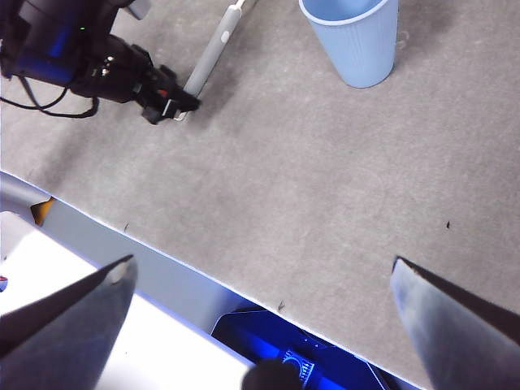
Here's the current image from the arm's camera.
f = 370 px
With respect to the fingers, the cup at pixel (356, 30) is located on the right.
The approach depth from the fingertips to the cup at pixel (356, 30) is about 20.6 cm.
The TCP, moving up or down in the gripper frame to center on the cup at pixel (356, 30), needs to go 8.8 cm up.
